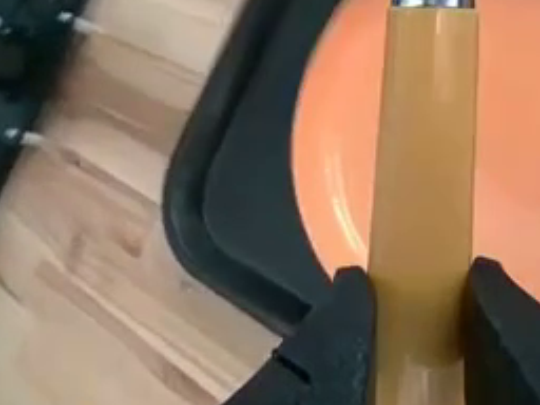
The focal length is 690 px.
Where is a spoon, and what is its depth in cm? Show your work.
Location: (422, 159)
Edge pixels: (375, 175), (474, 179)
Size in the image = √((474 - 375)² + (179 - 175)²) = 99 px
True size ≈ 1.5 cm
Depth = focal length · true size / size in the image = 690 · 1.5 / 99 = 10.5 cm
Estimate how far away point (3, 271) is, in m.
0.57
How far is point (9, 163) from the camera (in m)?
0.59
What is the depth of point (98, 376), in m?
0.50
